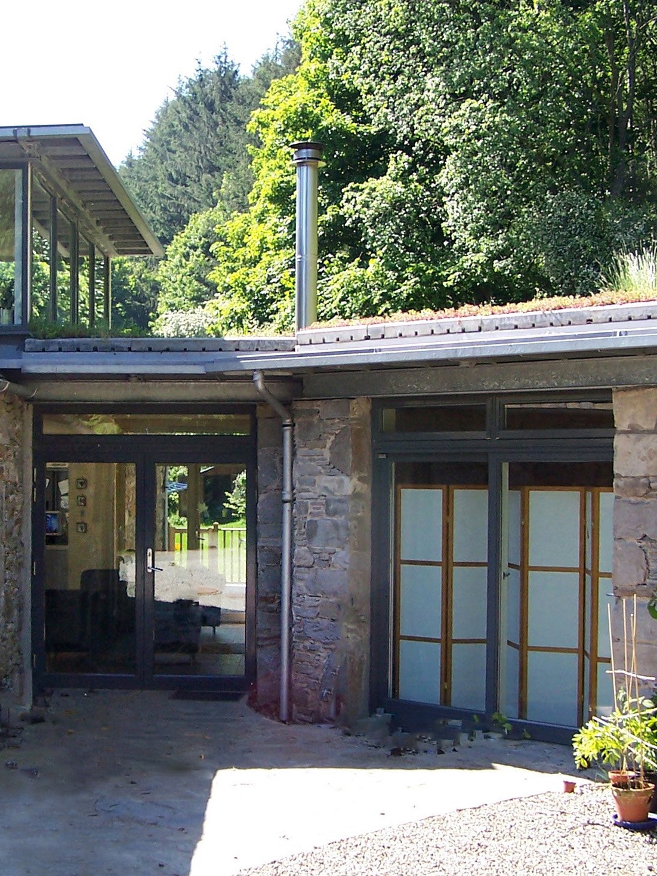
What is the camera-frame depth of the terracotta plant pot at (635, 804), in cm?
588.3
